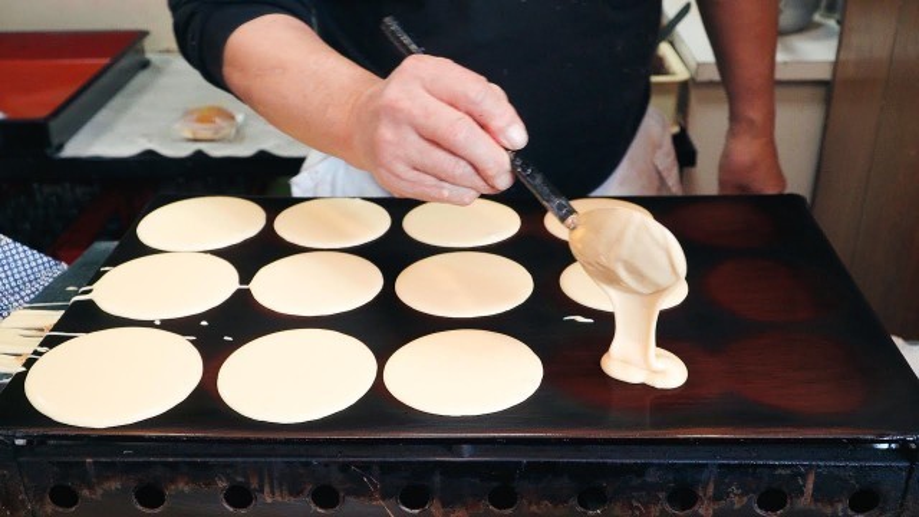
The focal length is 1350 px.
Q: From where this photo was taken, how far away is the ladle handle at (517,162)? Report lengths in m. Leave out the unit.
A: 0.950
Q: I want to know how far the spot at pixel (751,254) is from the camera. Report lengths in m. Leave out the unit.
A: 1.068
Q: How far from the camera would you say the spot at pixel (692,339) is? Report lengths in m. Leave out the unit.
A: 0.962
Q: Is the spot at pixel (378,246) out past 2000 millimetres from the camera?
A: No.
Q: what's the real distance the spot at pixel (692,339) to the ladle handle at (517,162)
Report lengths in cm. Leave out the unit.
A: 17.7
